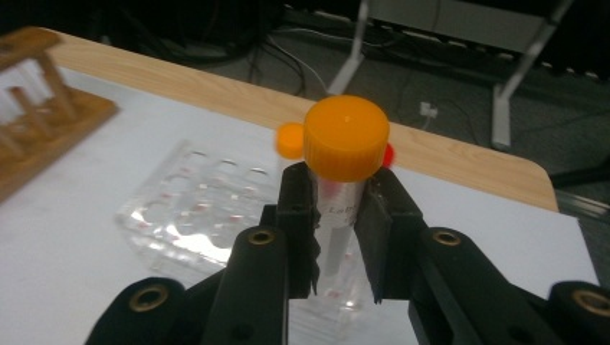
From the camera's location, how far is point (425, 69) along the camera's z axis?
66.27 inches

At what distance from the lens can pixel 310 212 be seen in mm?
74

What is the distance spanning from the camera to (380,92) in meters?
1.514

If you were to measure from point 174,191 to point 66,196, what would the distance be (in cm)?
14.9

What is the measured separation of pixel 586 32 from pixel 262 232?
2213 millimetres

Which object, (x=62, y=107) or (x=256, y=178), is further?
(x=62, y=107)

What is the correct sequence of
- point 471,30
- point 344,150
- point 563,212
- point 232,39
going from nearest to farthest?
1. point 344,150
2. point 563,212
3. point 471,30
4. point 232,39

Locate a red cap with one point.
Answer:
[389, 154]

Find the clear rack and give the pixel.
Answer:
(202, 216)

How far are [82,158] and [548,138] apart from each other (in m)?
1.676

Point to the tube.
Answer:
(335, 230)

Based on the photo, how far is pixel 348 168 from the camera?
0.062m

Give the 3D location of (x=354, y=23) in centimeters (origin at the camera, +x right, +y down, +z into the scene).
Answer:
(32.1, -95.0, 199.6)

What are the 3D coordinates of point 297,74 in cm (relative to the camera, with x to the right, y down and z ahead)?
(-3.7, -49.5, 157.9)

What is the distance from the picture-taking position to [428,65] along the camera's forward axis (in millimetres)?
1717

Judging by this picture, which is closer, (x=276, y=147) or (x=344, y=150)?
(x=344, y=150)

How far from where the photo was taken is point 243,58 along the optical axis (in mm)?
1648

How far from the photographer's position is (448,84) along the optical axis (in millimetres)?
1603

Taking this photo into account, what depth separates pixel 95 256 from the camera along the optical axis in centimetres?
24.6

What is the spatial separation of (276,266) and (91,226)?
26.9 centimetres
